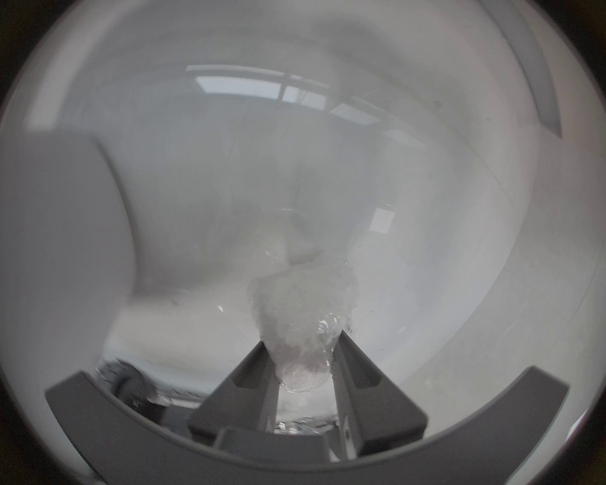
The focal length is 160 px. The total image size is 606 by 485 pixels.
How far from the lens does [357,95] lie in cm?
8.3
